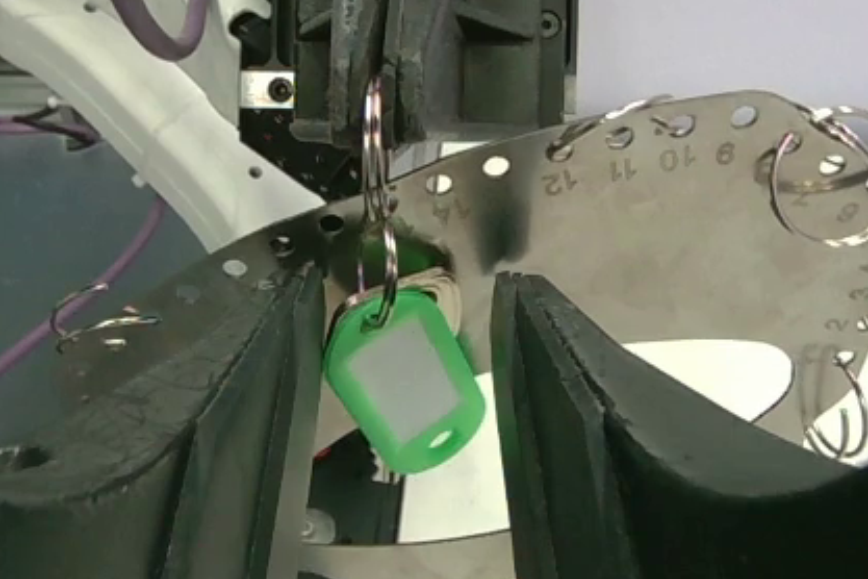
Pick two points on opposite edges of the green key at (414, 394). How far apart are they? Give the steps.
True size ≈ 3.0 cm
Edge pixels: (359, 305), (453, 455)
Apparent size = √((453 - 359)² + (455 - 305)²) = 177 px
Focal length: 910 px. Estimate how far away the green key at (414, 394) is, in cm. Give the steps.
Distance = focal length · true size / apparent size = 910 · 3.0 / 177 = 15.4 cm
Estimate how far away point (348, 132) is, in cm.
13.3
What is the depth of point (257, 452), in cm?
9.8
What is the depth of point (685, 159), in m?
0.154
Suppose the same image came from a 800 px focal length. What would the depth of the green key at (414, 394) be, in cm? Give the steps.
Distance = focal length · true size / apparent size = 800 · 3.0 / 177 = 13.6 cm
